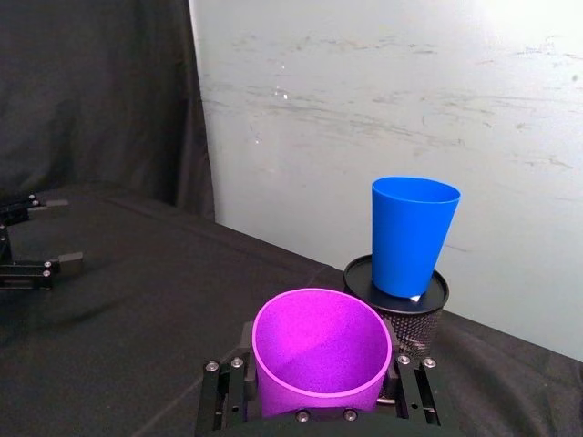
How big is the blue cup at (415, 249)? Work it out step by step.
True span ≈ 9.4 cm
Edges: (415, 295), (416, 178)
Span in the image = √((416 − 415)² + (295 − 178)²) = 117 px
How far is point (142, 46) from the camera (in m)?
0.777
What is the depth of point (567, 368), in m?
0.342
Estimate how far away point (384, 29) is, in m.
0.615
